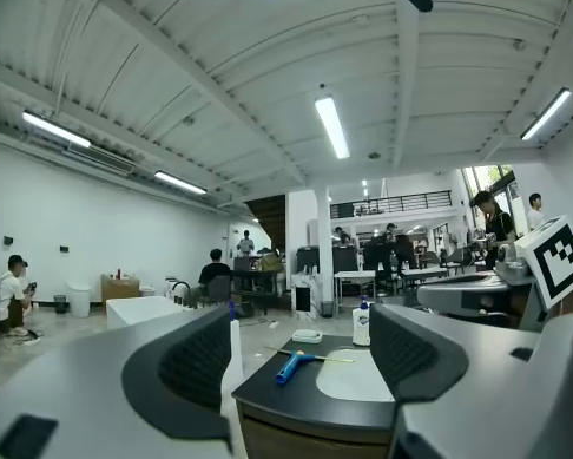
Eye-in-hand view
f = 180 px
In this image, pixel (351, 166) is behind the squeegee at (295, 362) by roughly 3.13 meters.
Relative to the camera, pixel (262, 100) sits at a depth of 1.97 meters.
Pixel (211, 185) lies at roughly 3.87 meters from the camera.
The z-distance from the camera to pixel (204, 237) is 5.39 meters.
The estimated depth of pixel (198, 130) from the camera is 2.45 meters.
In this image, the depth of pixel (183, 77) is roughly 1.35 meters.
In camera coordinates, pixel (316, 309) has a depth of 3.25 meters.
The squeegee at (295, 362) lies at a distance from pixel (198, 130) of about 3.10 meters.
